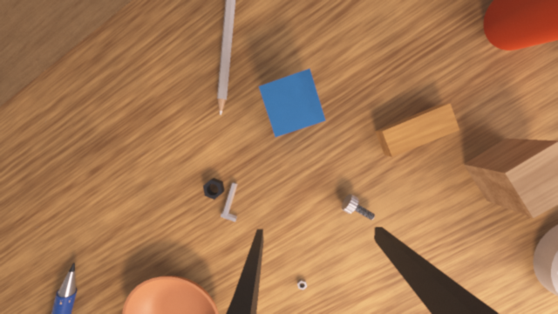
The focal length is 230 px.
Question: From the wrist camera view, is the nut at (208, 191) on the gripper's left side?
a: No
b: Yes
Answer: b

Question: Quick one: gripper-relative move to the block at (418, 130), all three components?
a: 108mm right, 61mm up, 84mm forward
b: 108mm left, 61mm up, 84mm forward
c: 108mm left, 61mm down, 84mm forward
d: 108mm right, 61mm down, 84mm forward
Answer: a

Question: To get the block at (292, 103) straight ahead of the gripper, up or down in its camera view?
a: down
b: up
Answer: b

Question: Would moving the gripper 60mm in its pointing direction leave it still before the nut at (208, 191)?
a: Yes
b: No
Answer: a

